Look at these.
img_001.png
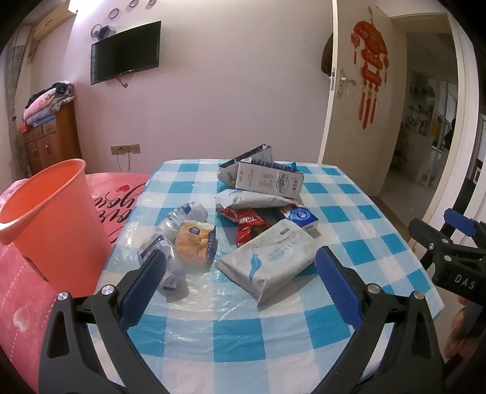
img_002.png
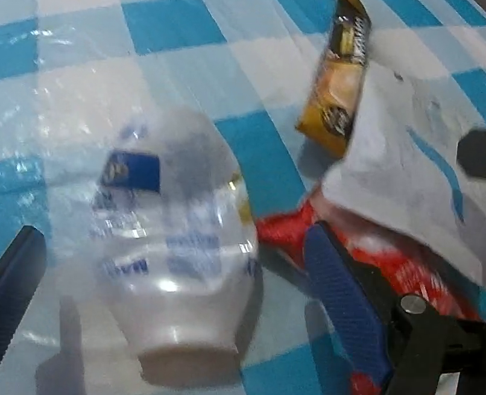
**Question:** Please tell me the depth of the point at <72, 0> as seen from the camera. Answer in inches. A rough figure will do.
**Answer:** Approximately 8in.

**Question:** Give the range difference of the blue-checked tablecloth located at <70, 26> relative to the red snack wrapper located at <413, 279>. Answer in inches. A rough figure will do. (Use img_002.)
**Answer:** Approximately 2in.

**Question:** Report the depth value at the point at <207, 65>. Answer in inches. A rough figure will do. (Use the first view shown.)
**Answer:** Approximately 45in.

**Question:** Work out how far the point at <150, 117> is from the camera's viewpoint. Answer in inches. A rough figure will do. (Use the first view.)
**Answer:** Approximately 53in.

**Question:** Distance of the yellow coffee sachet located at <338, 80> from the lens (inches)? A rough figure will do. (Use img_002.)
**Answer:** Approximately 7in.

